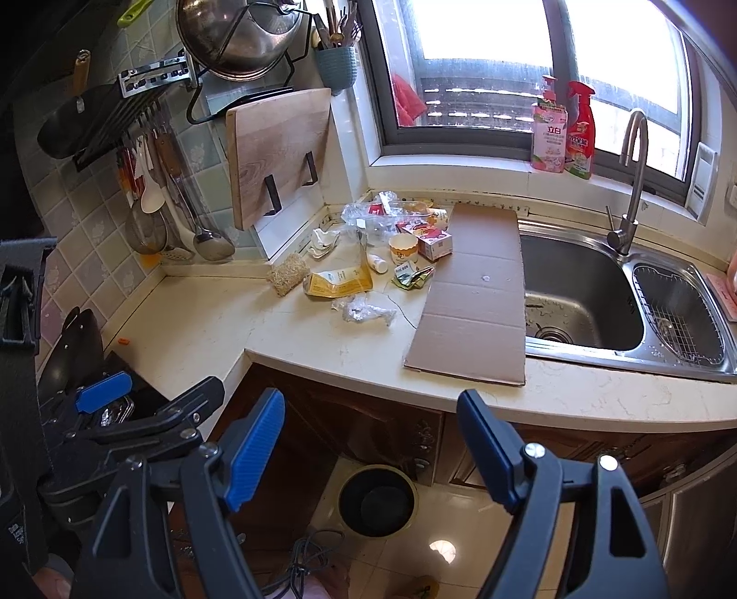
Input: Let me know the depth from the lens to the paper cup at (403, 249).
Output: 49.8 centimetres
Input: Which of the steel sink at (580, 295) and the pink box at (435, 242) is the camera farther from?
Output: The steel sink
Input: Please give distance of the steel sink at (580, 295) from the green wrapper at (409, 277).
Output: 49.2 centimetres
